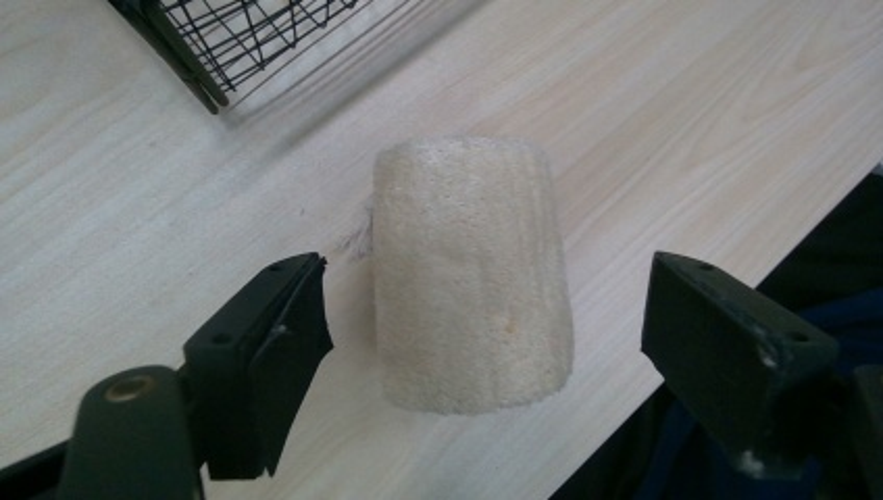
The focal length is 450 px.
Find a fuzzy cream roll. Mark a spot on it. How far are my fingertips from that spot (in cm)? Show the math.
Where the fingertips would meet: pixel (480, 280), depth ≈ 11.4 cm
Fuzzy cream roll: pixel (469, 286), depth ≈ 12.5 cm
Forward = object depth - fingertip depth = 12.5 - 11.4 = 1.1 cm
Right of the fingertips ≈ -0.2 cm
Down from the fingertips ≈ 0.2 cm
Straight-line distance = √(forward² + right² + down²) = √(1.1² + (-0.2)² + 0.2²) = 1.1 cm
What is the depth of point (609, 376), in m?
0.206
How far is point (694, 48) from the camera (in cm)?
21.1
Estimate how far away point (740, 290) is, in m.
0.080
